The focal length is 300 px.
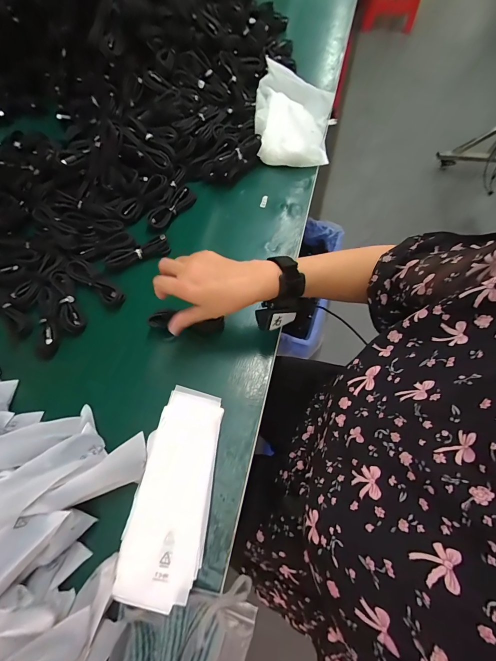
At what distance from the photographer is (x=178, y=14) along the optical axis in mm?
562

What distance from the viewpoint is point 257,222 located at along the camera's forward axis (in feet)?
1.830

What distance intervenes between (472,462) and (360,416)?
0.091 m

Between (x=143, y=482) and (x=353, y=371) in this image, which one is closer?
(x=353, y=371)

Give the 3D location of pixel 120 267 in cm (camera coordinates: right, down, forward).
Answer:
(-21.4, -10.6, 50.0)

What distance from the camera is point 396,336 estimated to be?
0.288m

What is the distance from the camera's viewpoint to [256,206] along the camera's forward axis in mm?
566

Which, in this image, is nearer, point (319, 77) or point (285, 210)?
point (285, 210)

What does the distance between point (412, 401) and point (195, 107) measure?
684 mm

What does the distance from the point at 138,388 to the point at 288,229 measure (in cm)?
39.0

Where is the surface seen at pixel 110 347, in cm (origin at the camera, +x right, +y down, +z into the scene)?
(-22.8, 2.8, 49.5)

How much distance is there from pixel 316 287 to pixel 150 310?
278 millimetres

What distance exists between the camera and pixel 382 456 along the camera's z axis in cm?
23.0

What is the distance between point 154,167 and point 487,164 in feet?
5.552

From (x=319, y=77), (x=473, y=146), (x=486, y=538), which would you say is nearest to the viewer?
(x=486, y=538)

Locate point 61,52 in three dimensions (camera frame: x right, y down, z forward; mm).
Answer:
(-381, -567, 608)

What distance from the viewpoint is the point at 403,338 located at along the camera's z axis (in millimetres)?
282

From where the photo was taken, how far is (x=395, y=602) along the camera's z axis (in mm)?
182

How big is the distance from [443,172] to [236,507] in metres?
1.877

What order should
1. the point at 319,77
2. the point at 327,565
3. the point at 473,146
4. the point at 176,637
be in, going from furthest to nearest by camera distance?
1. the point at 473,146
2. the point at 319,77
3. the point at 176,637
4. the point at 327,565

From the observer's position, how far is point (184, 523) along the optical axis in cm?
35.1

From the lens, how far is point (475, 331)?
234 millimetres

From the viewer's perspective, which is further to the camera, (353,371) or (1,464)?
(1,464)
